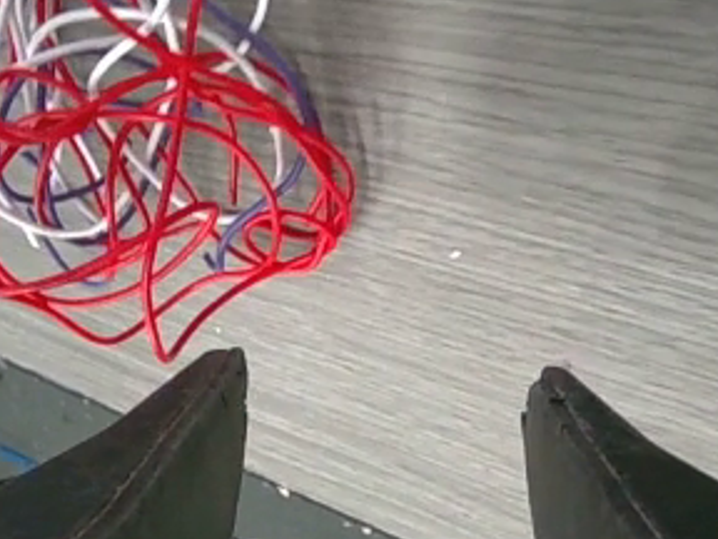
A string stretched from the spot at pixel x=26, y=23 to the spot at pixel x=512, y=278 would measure 12.3 cm.
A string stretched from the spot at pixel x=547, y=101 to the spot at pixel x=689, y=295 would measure 4.4 cm.
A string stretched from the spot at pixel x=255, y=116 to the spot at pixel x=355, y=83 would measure 2.1 cm.
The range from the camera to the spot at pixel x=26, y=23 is 22.3 cm.
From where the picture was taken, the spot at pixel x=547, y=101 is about 17.3 cm away.
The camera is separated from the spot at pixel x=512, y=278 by 20.0 cm.
